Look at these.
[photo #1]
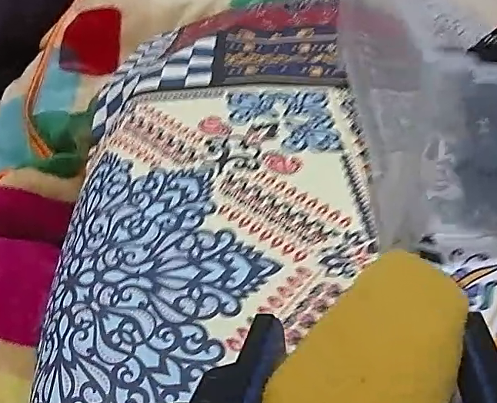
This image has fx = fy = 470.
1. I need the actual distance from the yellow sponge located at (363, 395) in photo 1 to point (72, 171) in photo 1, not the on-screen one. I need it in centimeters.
~32.4cm
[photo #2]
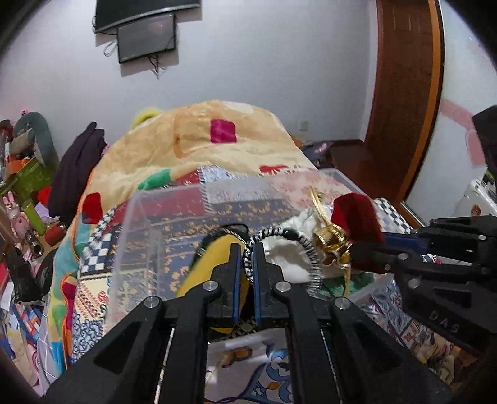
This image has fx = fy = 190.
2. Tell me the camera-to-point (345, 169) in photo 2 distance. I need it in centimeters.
~151.5cm
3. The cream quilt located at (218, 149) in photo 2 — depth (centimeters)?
~50.7cm
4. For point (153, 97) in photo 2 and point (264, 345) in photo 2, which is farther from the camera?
point (153, 97) in photo 2
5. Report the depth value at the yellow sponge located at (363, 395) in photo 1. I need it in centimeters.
~8.8cm
